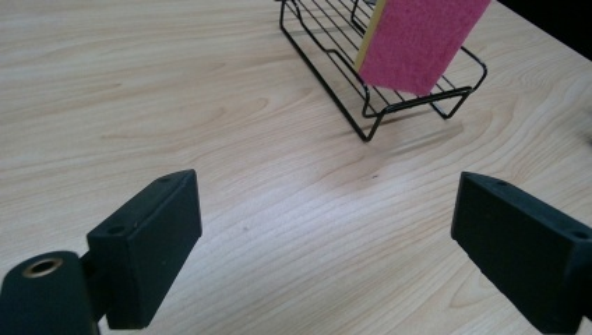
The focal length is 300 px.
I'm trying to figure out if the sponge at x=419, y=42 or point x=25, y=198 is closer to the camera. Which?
point x=25, y=198

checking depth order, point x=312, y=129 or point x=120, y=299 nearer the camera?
point x=120, y=299

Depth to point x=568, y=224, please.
about 6.4 centimeters

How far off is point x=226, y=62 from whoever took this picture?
about 31.1 centimeters

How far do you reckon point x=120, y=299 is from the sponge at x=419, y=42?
about 24.9 centimeters

